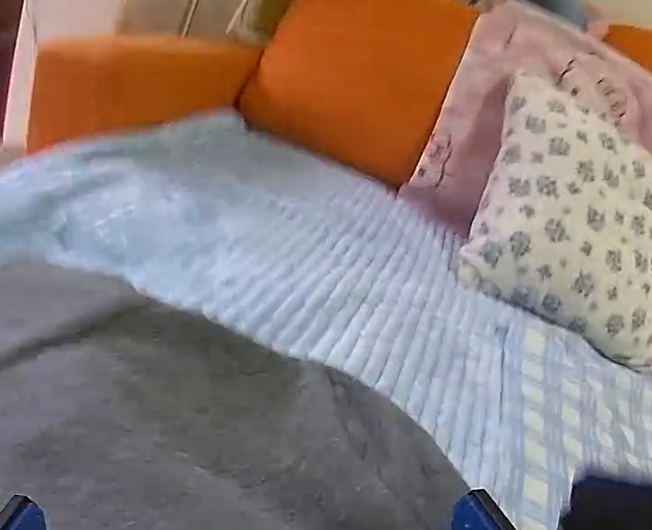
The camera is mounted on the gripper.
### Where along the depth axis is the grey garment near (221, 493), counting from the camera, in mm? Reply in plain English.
From the viewpoint of this photo, the grey garment near (221, 493) is 199 millimetres away.

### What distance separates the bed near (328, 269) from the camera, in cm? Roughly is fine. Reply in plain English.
The range from the camera to the bed near (328, 269) is 65 centimetres.

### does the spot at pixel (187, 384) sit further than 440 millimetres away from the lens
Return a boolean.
False

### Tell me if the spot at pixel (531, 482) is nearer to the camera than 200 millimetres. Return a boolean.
False

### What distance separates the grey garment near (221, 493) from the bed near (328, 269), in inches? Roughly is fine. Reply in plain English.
The straight-line distance between the grey garment near (221, 493) and the bed near (328, 269) is 18 inches.

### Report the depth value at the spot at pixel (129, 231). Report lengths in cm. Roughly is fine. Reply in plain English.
Measured from the camera, the spot at pixel (129, 231) is 56 centimetres away.

